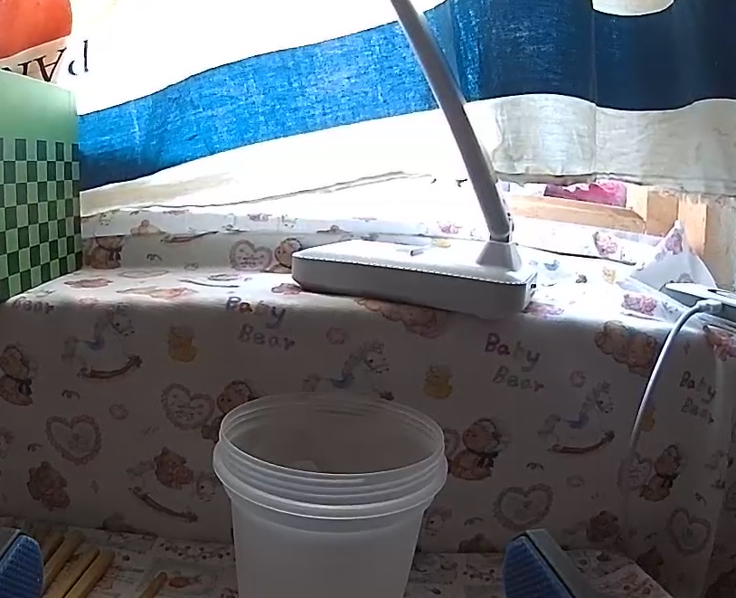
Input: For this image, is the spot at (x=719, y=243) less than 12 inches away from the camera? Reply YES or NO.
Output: NO.
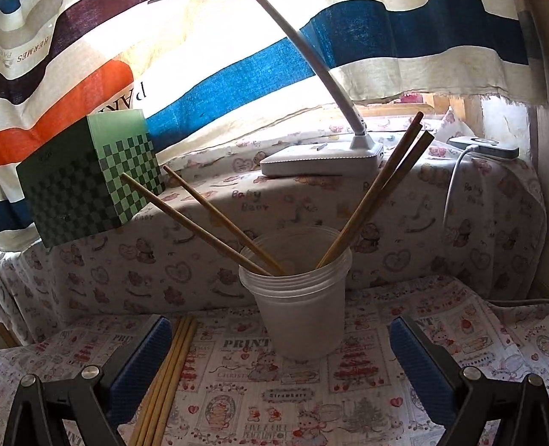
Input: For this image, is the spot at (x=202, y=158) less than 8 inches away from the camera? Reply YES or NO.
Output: NO.
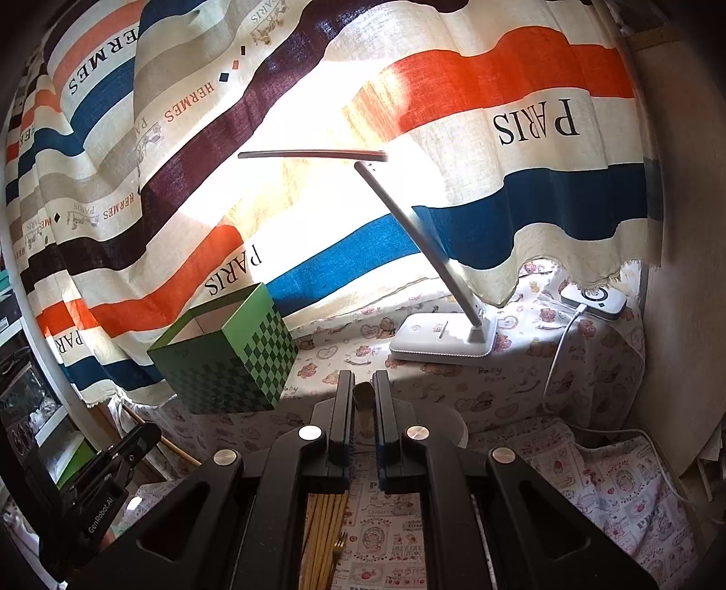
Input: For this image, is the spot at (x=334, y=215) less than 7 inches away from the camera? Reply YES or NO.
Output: NO.
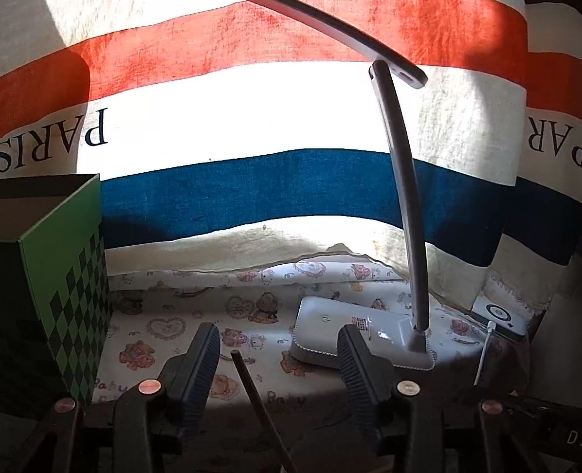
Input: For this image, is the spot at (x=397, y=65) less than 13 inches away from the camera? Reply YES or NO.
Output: YES.
